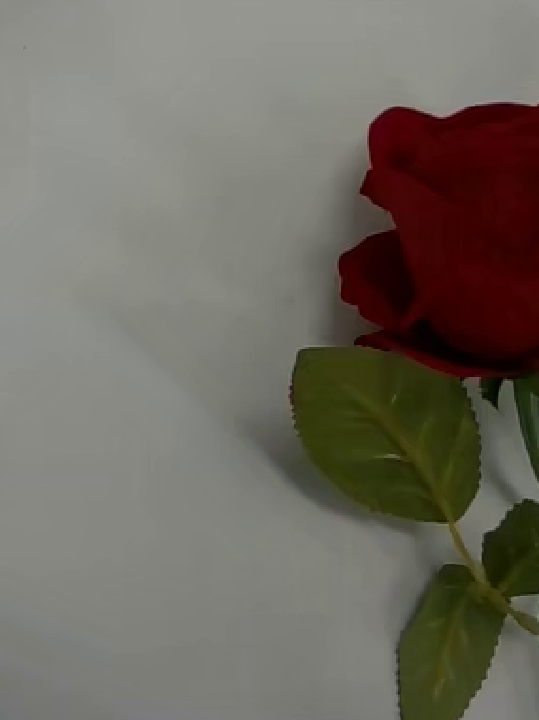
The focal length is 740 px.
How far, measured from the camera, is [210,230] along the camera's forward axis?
20.4cm

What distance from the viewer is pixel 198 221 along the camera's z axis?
0.668ft

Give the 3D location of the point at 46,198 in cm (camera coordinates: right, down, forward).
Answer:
(-5.9, -4.3, 19.6)

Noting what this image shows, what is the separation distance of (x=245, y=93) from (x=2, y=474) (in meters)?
0.122

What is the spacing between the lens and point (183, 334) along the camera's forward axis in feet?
0.669

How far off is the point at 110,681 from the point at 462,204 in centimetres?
15.3

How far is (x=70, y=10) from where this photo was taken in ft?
0.642

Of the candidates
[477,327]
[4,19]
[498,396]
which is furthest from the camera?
[498,396]

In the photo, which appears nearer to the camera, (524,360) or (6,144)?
(524,360)

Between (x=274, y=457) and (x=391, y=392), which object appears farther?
(x=274, y=457)

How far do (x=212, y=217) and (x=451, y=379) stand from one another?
79 mm

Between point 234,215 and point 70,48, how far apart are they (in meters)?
0.062

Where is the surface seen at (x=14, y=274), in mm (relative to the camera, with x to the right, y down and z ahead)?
(-66, -23, 196)

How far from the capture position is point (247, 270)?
20.7 centimetres

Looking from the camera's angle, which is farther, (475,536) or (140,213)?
(475,536)

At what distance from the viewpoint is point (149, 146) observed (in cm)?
20.0

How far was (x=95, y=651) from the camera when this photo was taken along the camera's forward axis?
0.665ft

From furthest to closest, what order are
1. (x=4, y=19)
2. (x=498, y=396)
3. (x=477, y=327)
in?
(x=498, y=396)
(x=4, y=19)
(x=477, y=327)

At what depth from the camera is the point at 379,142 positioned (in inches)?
7.37

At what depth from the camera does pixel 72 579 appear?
20.1 centimetres

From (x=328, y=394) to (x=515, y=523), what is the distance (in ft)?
0.194

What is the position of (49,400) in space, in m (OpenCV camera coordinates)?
(-0.057, 0.010, 0.198)

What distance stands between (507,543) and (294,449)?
62 millimetres
